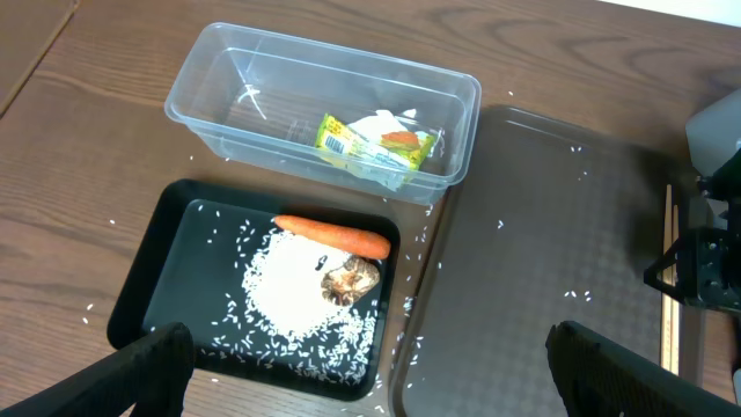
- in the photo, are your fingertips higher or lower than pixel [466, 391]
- higher
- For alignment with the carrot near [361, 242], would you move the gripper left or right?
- left
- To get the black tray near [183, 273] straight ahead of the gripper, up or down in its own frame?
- down
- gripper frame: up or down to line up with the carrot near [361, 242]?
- down
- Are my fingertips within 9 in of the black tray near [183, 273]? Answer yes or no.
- no
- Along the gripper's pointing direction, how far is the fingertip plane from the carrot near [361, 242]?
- 282 mm
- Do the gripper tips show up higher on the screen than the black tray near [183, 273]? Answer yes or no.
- no
